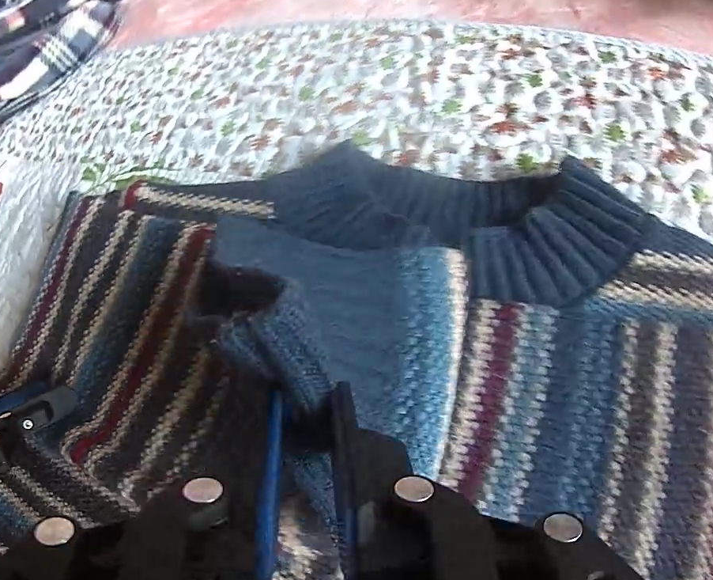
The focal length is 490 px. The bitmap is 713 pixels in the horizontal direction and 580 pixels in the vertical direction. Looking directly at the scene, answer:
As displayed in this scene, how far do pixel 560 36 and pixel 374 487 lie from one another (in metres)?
0.309

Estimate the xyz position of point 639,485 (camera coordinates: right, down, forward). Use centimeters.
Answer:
(10.8, 7.3, 14.9)

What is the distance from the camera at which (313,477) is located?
145mm

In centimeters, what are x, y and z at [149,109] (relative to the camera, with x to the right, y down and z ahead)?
(-16.9, -14.8, 35.3)

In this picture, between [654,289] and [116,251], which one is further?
[116,251]

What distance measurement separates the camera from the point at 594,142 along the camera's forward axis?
0.768 feet

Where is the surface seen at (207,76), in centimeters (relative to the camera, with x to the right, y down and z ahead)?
(-11.8, -17.3, 35.2)

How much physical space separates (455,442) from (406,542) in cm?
11.3

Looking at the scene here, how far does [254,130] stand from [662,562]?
0.324 m

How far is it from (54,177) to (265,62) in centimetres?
21.7

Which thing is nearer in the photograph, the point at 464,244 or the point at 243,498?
the point at 243,498

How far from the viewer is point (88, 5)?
42.9 centimetres

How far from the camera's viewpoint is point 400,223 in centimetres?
22.7

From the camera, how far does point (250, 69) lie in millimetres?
336

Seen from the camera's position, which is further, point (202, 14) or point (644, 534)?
point (202, 14)

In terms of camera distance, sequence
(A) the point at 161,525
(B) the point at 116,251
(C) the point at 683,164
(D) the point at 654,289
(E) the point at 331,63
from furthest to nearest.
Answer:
(E) the point at 331,63 > (B) the point at 116,251 > (C) the point at 683,164 > (D) the point at 654,289 > (A) the point at 161,525

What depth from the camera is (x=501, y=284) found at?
20.1 cm

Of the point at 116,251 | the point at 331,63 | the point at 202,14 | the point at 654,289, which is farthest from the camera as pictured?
the point at 202,14

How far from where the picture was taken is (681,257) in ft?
0.587

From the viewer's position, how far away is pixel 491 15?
11.94 inches

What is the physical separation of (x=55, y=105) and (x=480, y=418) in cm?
51.7

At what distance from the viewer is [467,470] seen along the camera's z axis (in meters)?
0.173

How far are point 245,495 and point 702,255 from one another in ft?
0.678
